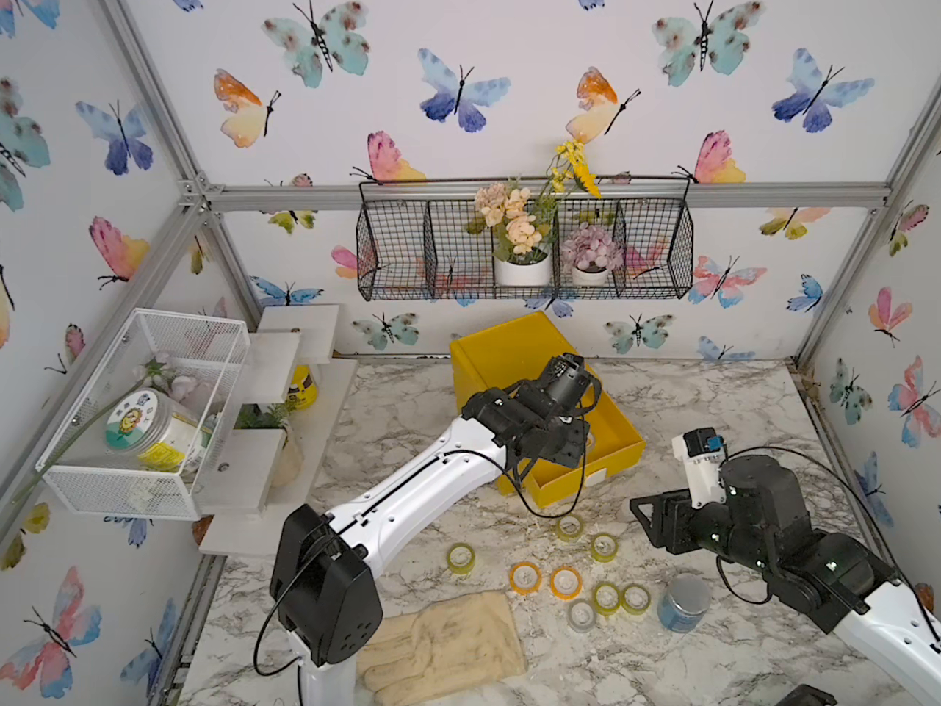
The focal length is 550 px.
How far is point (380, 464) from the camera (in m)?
1.068
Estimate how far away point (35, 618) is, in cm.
66.0
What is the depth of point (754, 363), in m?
1.242
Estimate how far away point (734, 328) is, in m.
1.189
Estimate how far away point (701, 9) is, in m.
0.772
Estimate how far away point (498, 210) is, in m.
0.838
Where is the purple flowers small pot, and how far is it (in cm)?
(589, 252), 88.9 cm
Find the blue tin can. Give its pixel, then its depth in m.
(684, 602), 0.812 m
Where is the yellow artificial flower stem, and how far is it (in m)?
(569, 161), 0.833 m
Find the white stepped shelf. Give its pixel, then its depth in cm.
(283, 409), 97.9 cm
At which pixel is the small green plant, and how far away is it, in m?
(250, 415), 0.988 m
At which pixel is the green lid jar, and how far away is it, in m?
(145, 420), 0.638 m
